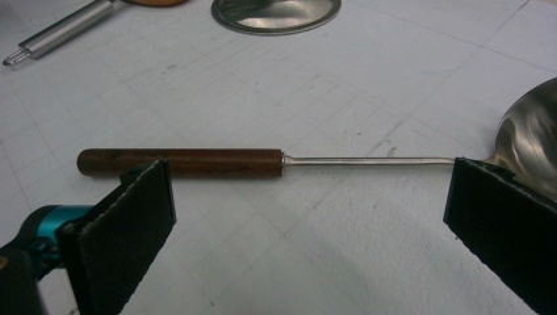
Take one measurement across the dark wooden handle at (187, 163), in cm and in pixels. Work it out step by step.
Real size ~ 12.2 cm
Edges: (78, 162), (281, 164)
Size in pixels = sqrt((281 - 78)**2 + (164 - 162)**2) = 203 px
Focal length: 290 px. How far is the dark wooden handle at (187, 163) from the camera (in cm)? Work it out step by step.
Distance from the camera = focal length * real size / size in pixels = 290 * 12.2 / 203 = 17.4 cm
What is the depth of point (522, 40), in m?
0.258
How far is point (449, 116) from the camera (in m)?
0.202
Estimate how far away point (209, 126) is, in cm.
20.6
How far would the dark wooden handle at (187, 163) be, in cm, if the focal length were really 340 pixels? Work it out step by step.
Distance from the camera = focal length * real size / size in pixels = 340 * 12.2 / 203 = 20.4 cm
